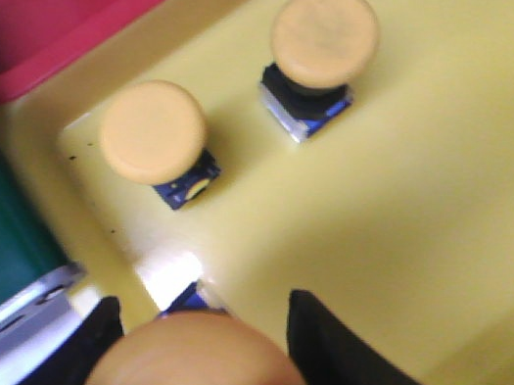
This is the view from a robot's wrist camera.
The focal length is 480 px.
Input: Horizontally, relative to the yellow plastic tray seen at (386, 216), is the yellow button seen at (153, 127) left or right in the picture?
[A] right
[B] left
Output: B
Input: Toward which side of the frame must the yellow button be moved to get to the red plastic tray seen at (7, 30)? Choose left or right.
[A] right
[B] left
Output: B
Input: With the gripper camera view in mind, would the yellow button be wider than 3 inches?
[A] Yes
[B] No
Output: B
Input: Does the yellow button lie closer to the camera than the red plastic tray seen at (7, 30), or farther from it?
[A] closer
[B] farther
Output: A
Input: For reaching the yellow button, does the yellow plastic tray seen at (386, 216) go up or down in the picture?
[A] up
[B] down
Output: A
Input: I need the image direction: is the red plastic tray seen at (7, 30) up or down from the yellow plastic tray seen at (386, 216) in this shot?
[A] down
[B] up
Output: B
